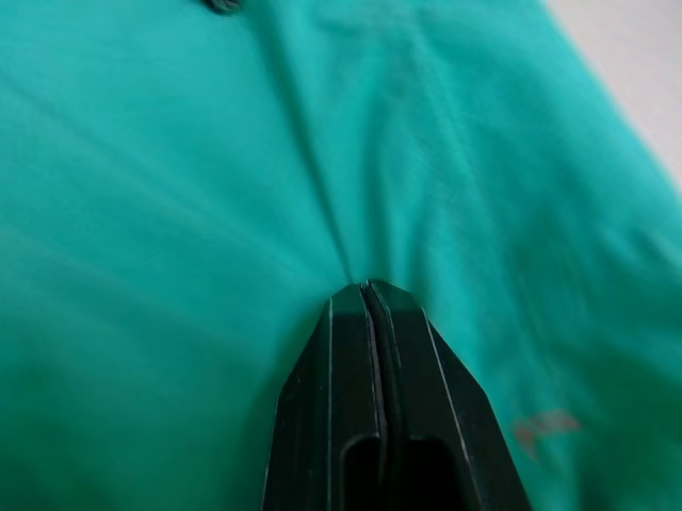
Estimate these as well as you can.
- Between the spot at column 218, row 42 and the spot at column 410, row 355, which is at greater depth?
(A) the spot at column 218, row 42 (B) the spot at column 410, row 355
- A
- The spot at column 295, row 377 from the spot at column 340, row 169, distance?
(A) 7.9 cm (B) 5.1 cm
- B
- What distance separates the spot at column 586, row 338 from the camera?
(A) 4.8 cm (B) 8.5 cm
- B
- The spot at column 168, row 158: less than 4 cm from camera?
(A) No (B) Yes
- A
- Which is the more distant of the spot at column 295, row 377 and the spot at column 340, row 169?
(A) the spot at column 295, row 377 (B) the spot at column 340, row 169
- B
